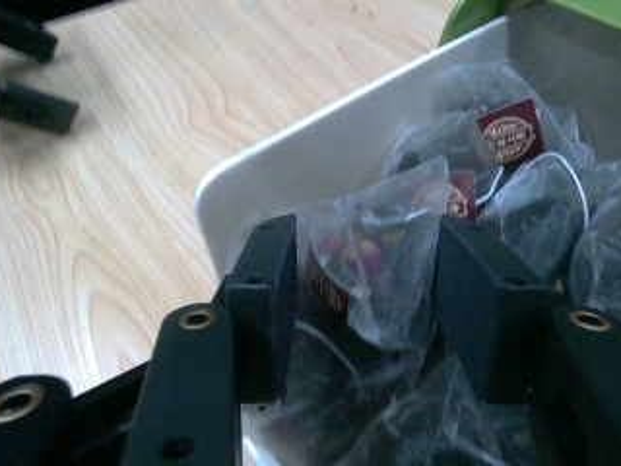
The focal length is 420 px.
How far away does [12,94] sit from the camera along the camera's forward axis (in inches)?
9.62

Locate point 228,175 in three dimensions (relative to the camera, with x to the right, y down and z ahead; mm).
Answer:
(-19, -14, 101)

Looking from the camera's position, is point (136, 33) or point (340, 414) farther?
point (136, 33)

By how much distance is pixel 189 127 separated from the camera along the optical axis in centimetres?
28.0

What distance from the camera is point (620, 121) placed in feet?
0.413

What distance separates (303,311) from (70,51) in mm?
350

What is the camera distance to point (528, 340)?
2.70 inches

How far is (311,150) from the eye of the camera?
0.366 feet

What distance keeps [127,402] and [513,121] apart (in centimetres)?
11.7

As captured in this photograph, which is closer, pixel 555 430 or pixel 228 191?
pixel 555 430

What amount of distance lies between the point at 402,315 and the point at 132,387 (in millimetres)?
55

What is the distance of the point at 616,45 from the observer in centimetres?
11.6

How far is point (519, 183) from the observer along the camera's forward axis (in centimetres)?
10.7

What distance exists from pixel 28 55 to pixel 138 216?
0.188 metres

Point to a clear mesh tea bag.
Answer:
[379,263]

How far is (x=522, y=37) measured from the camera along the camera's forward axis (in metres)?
0.130

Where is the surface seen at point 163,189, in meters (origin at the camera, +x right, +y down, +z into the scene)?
(-0.085, -0.025, 0.248)

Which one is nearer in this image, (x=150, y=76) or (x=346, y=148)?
(x=346, y=148)
